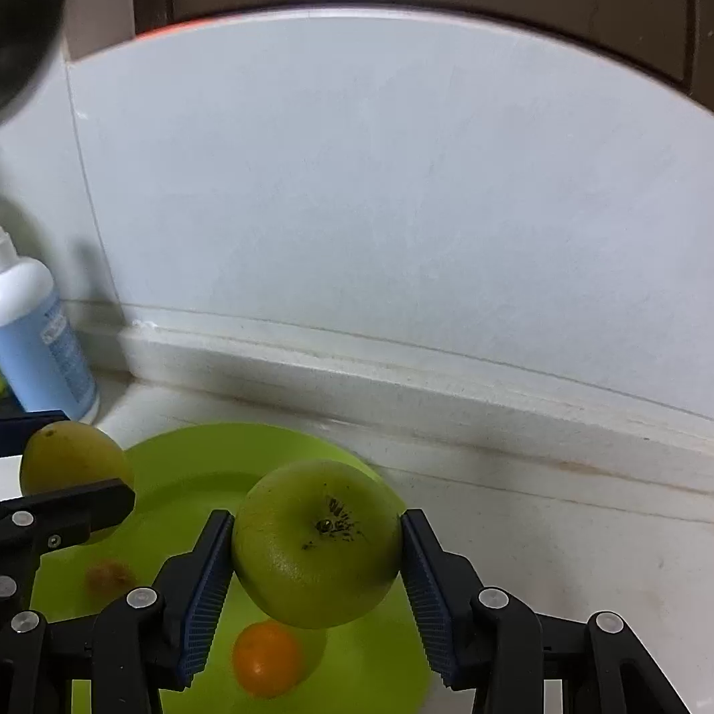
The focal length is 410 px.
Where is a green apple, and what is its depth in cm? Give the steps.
Location: (316, 534)
Endpoints: (232, 544), (400, 544)
Size in the image = 400 - 232 = 168 px
Actual size ≈ 4.3 cm
Distance from the camera = focal length · actual size / size in the image = 410 · 4.3 / 168 = 10.5 cm
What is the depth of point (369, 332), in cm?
24.4
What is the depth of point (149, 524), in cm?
22.0
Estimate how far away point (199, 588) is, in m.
0.08
